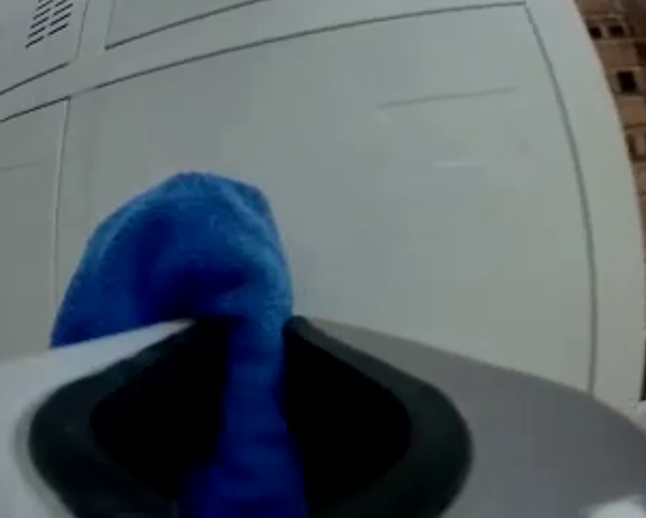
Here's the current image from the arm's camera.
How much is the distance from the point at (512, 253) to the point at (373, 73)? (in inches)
4.0
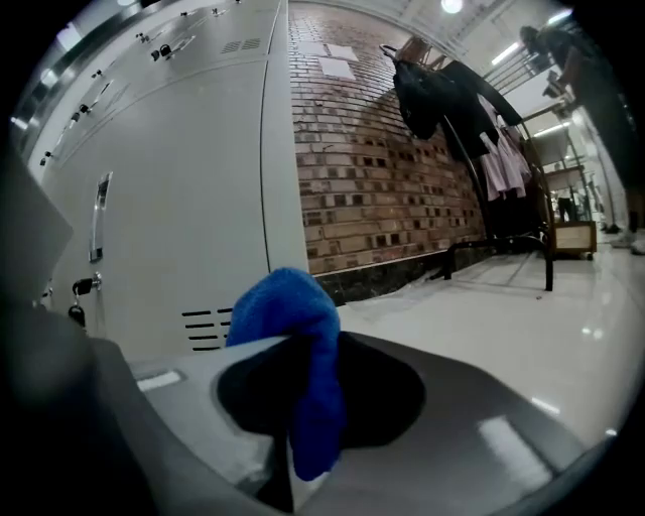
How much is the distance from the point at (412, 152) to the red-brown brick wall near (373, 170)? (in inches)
13.3
